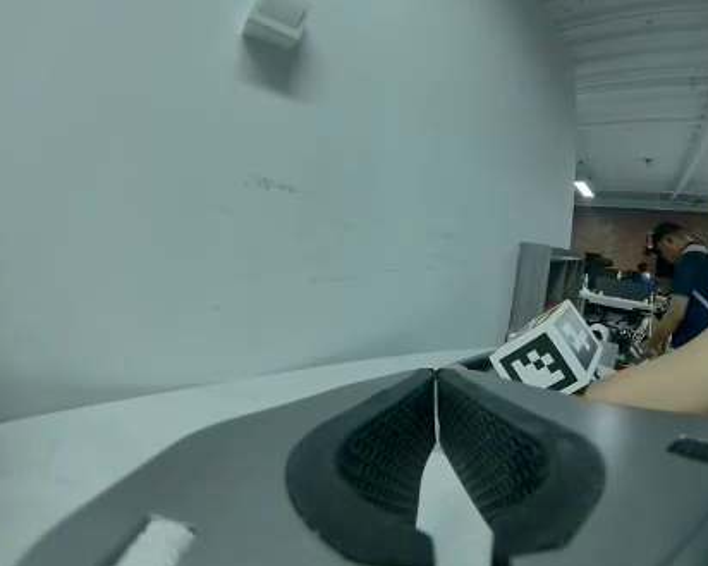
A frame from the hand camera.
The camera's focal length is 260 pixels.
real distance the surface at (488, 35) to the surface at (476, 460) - 1087 millimeters
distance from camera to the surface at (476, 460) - 80 millimeters
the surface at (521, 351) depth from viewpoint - 190 millimeters
